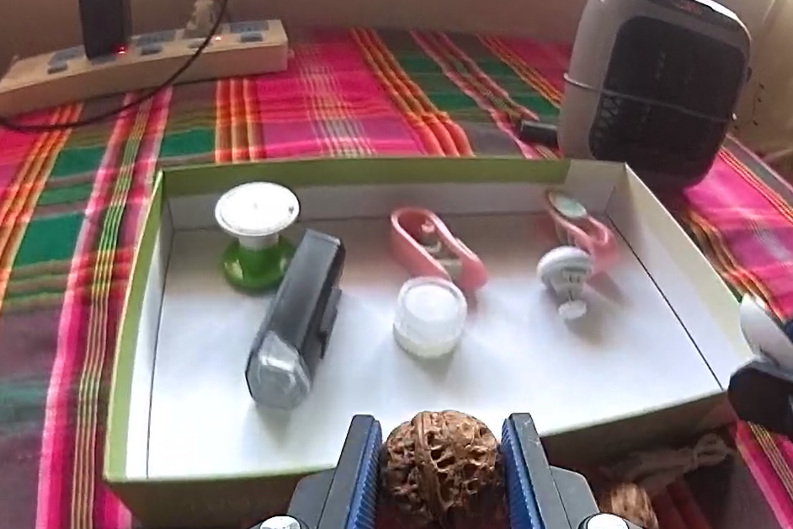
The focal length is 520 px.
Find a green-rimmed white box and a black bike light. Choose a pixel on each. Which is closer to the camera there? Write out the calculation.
Green-rimmed white box: at (189, 483), depth ≈ 11.5 cm
Black bike light: at (299, 330), depth ≈ 16.3 cm
Depths: 11.5 < 16.3
Closer to the camera: green-rimmed white box
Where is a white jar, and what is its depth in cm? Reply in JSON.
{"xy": [430, 317], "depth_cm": 19.0}
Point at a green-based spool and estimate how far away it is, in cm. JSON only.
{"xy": [258, 237], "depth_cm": 18.7}
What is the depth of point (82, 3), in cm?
27.9
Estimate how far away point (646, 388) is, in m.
0.20
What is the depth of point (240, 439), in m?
0.16
